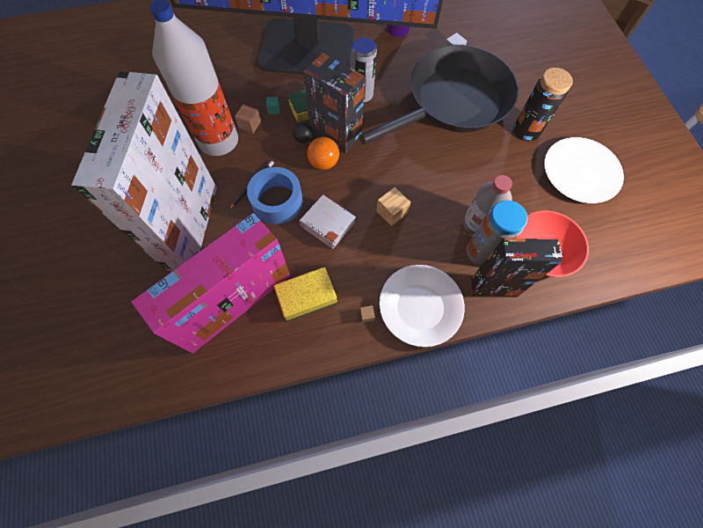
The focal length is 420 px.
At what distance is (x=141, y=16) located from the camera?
106.0cm

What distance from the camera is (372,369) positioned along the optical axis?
1554mm

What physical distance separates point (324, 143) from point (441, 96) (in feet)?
1.062

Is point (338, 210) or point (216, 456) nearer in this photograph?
point (338, 210)

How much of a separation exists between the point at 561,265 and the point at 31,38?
1336 mm

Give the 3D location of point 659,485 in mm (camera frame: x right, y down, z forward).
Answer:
(1047, 751, 1421)

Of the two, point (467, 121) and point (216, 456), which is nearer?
point (467, 121)

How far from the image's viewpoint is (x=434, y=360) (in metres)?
1.568

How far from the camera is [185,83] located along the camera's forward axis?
0.717 m

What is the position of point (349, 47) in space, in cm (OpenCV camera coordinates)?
(-0.5, -52.4, 101.4)

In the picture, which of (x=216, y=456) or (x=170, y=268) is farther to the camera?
(x=216, y=456)

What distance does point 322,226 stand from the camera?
0.813m

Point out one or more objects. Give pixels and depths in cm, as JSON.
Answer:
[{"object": "cube", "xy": [393, 206], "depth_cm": 81.2}, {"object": "box", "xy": [214, 286], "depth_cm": 62.1}, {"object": "jar", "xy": [496, 229], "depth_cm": 68.5}, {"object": "ball", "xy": [302, 133], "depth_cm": 88.4}]

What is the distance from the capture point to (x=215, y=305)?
67.0 cm

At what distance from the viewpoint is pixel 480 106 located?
37.79 inches

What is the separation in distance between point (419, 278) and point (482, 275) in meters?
0.118

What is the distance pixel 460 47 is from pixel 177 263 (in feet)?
2.598

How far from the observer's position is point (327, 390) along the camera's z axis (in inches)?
59.99
